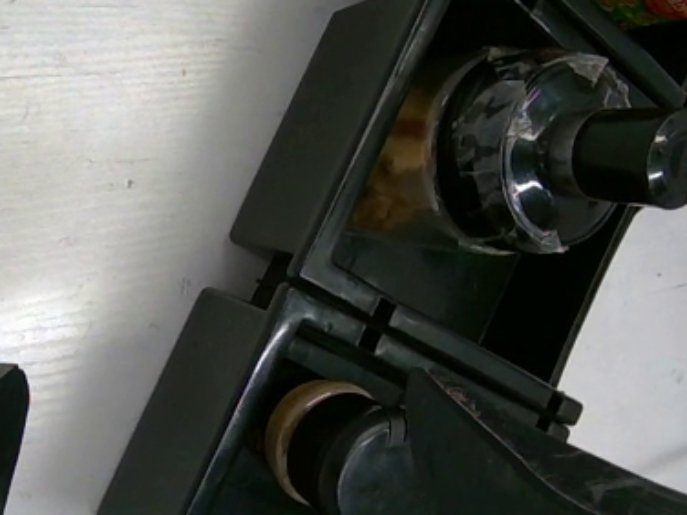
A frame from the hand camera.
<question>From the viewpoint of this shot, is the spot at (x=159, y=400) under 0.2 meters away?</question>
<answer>No</answer>
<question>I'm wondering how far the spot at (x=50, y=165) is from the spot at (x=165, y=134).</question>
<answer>0.044 meters</answer>
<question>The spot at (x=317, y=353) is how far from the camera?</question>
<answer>0.222 meters</answer>
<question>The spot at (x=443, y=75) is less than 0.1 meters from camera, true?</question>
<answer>No</answer>
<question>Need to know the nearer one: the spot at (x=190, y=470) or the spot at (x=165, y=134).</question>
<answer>The spot at (x=190, y=470)</answer>
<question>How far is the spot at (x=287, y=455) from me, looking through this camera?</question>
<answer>0.213 meters</answer>
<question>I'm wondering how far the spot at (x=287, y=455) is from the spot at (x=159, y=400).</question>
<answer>0.071 meters</answer>
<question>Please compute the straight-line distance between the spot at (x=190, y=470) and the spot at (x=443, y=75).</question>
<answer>0.142 meters</answer>
